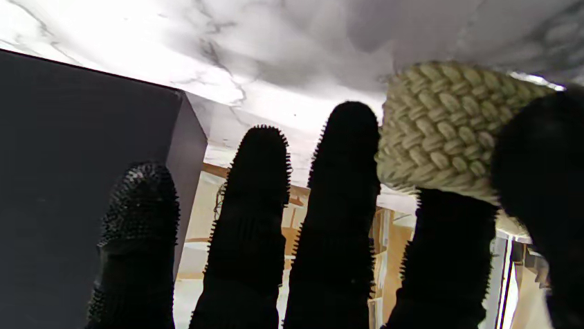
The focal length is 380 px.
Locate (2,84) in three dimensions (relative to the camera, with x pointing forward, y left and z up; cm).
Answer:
(16.3, 12.6, 3.5)

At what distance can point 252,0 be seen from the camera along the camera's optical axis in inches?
3.42

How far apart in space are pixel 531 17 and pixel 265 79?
8.7 centimetres

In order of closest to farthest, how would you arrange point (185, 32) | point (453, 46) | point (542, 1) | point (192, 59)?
1. point (542, 1)
2. point (453, 46)
3. point (185, 32)
4. point (192, 59)

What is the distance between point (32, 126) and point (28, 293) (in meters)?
0.071

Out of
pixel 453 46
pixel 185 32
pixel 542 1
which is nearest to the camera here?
pixel 542 1

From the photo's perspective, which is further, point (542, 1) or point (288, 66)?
point (288, 66)

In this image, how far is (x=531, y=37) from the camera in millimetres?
79

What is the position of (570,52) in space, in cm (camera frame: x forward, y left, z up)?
(8.2, -6.1, 2.4)

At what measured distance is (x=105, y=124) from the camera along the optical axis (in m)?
0.168

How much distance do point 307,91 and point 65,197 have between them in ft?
0.372

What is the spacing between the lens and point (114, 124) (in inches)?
6.62

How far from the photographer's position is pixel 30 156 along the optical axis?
163 millimetres

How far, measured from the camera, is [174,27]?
109 millimetres

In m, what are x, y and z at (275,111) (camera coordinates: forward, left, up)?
(0.180, 0.008, 0.025)

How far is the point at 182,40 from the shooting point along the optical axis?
0.386 ft

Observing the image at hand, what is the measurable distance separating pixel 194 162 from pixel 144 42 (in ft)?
0.425

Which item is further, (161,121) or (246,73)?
(161,121)

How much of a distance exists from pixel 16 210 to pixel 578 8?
7.81 inches

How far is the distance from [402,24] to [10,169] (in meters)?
0.168

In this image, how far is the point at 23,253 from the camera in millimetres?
159

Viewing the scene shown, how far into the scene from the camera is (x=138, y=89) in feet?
0.560

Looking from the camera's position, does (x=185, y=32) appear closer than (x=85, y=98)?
Yes
